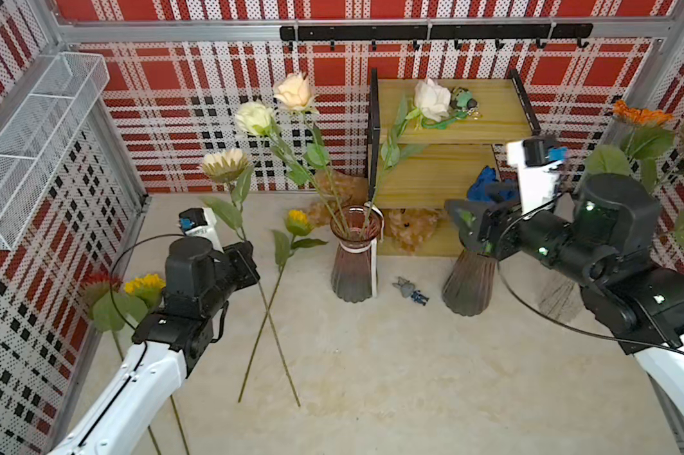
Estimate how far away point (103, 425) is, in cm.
46.4
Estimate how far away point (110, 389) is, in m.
0.50
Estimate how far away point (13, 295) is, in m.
0.81
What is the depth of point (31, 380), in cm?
85.9
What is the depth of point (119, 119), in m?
1.10
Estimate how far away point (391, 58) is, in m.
0.99
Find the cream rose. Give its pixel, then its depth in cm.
(296, 90), 78.3 cm
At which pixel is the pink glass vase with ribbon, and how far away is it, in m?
(357, 228), 0.939 m
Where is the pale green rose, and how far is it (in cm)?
(254, 117), 80.0 cm
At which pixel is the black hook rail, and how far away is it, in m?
(290, 33), 0.901 m
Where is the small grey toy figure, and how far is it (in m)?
(407, 286), 1.028 m
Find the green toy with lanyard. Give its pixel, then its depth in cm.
(463, 103), 90.2 cm
